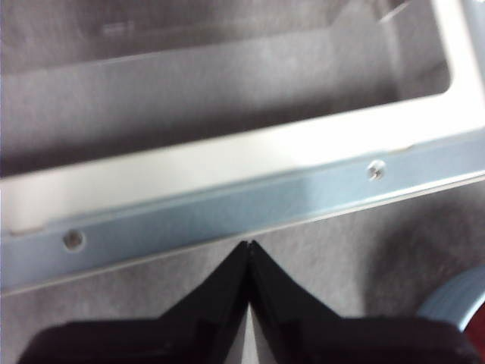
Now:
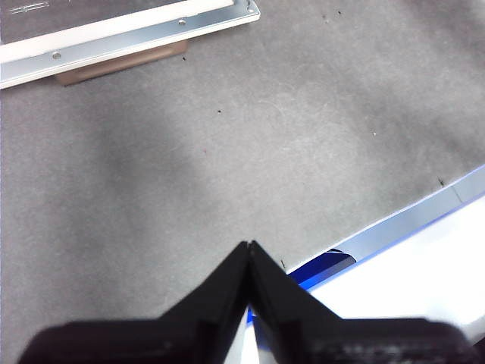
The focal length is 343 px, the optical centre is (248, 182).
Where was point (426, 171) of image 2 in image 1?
out of view
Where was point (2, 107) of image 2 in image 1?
out of view
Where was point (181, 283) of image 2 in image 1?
out of view
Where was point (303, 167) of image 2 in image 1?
out of view
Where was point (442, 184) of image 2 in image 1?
out of view
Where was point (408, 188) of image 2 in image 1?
out of view
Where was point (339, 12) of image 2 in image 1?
out of view
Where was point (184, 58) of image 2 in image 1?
hidden
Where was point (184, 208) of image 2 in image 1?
out of view
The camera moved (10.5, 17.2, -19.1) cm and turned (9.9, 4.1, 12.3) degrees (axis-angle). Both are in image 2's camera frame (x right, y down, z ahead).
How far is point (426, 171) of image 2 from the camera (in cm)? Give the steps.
Same point in image 1: out of view, so can't triangulate
Depth ≈ 39.7 cm
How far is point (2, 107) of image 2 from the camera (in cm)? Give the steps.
Same point in image 1: out of view, so can't triangulate
Depth ≈ 33.0 cm
